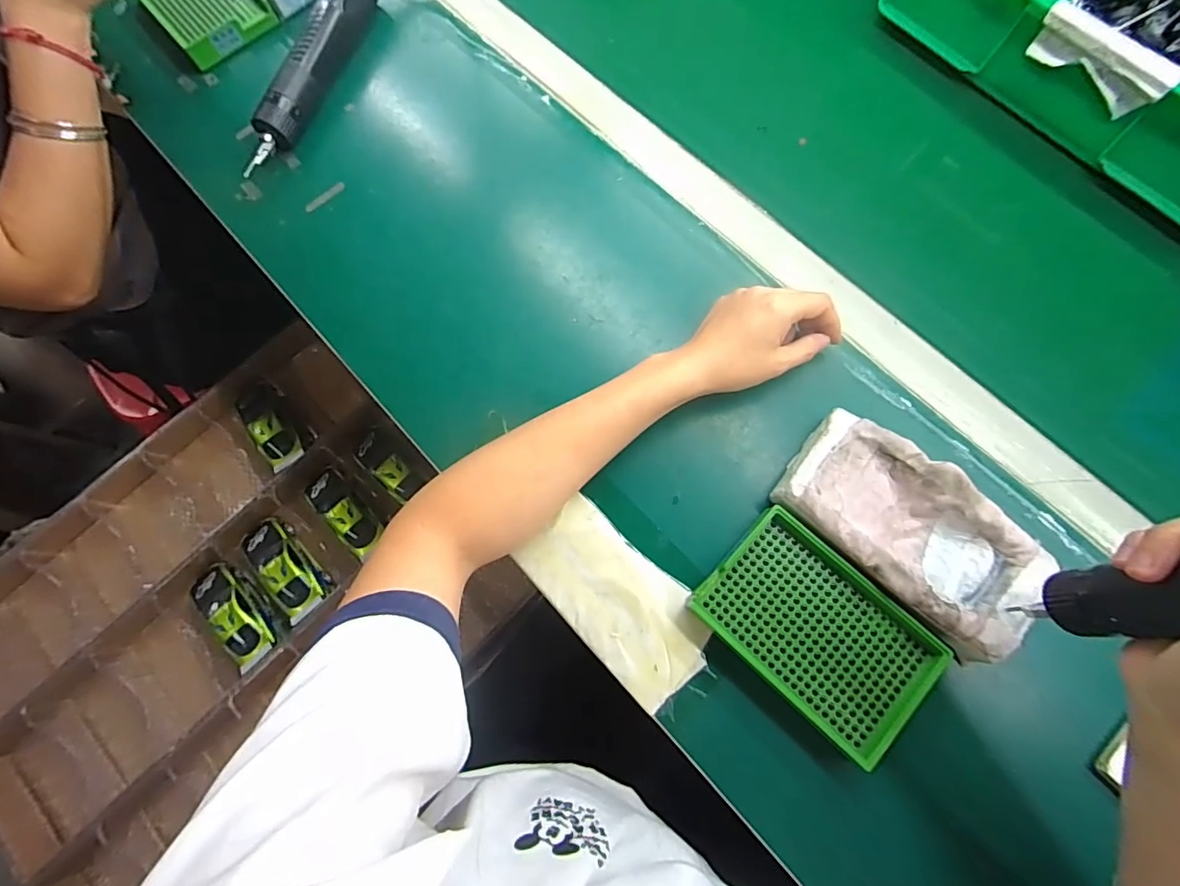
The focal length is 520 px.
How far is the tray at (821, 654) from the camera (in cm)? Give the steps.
Edge pixels: (727, 555), (914, 714)
True size ≈ 16.1 cm
Apparent size = √((914 - 727)² + (714 - 555)²) = 245 px
Depth = focal length · true size / apparent size = 520 · 16.1 / 245 = 34.2 cm
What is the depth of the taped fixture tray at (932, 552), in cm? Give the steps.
Edge pixels: (808, 437), (1032, 625)
True size ≈ 19.8 cm
Apparent size = √((1032 - 808)² + (625 - 437)²) = 292 px
Depth = focal length · true size / apparent size = 520 · 19.8 / 292 = 35.3 cm
